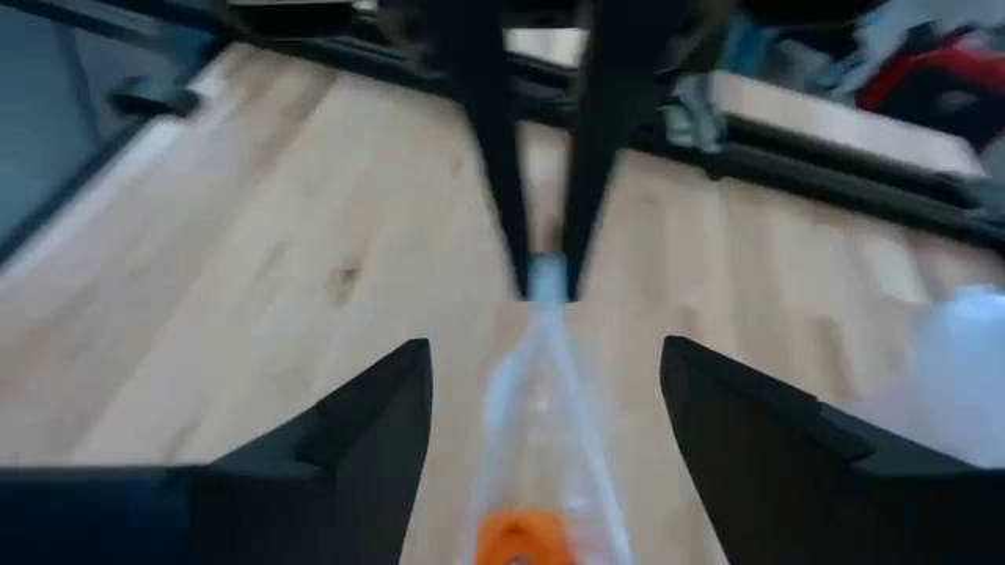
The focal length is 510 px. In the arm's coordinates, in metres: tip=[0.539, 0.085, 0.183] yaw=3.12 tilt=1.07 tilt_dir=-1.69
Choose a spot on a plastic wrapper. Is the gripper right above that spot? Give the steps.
Plastic wrapper: at (562, 470)
Spot straight below the gripper: (455, 560)
Gap right in the picture: about 0.056 m
Gap up in the picture: about 0.046 m
Picture right, in the arm's axes = (cos(yaw), sin(yaw)) = (cos(3.12), sin(3.12)) = (-1.000, 0.022)
Picture up, in the arm's axes = (-sin(yaw), cos(yaw)) = (-0.022, -1.000)
Move = gap right * picture right + gap up * picture up = 0.056 * (-1.000, 0.022) + 0.046 * (-0.022, -1.000) = (-0.057, -0.045) m
New position = tip + move = (0.539, 0.085) + (-0.057, -0.045) = (0.482, 0.040) m
Distance to move = sqrt((-0.057)^2 + (-0.045)^2) = 0.073 m
Lined up (within 0.02 m)? 0.073 >= 0.02, so no
